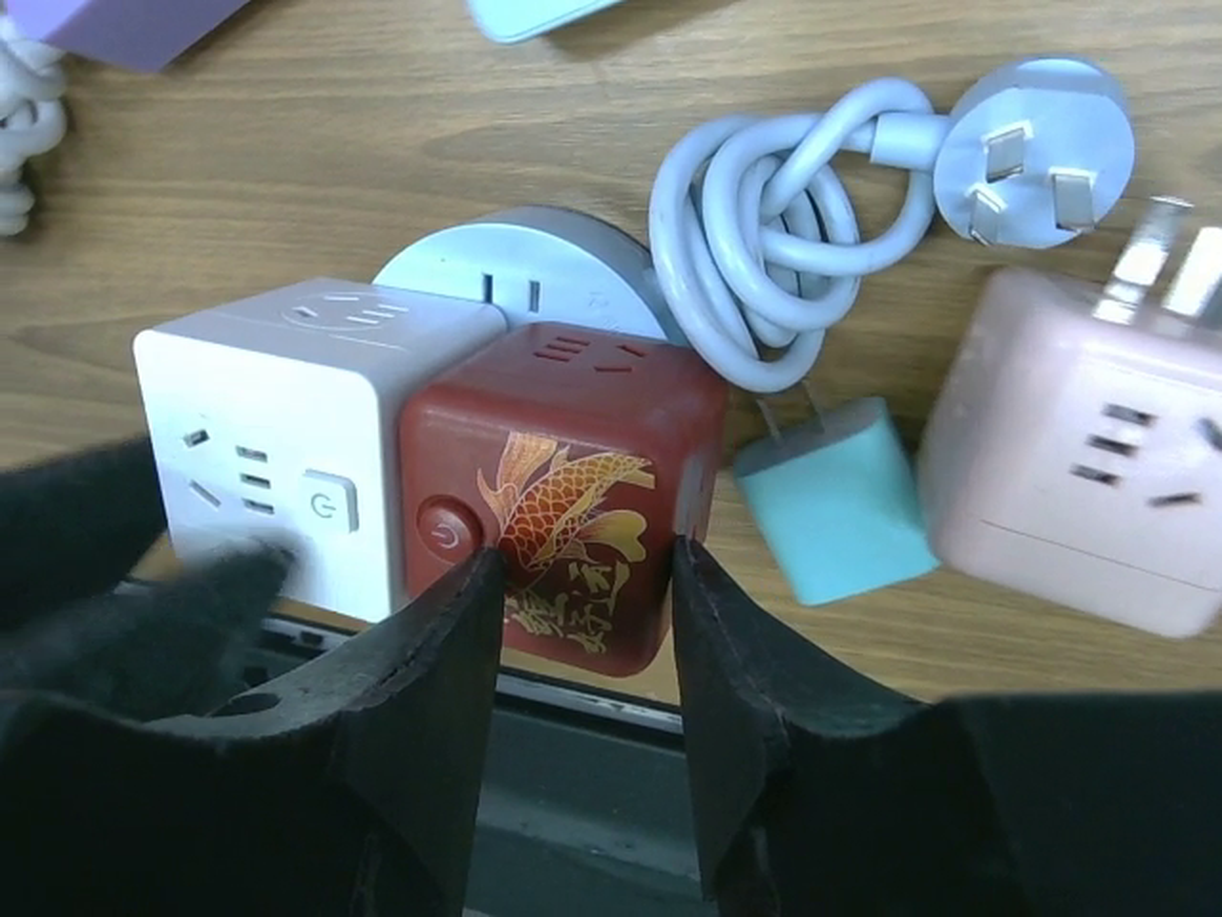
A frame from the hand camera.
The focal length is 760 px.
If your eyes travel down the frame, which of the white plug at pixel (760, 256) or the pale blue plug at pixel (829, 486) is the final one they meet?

the pale blue plug

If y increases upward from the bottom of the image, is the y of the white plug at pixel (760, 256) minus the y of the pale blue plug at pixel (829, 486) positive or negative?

positive

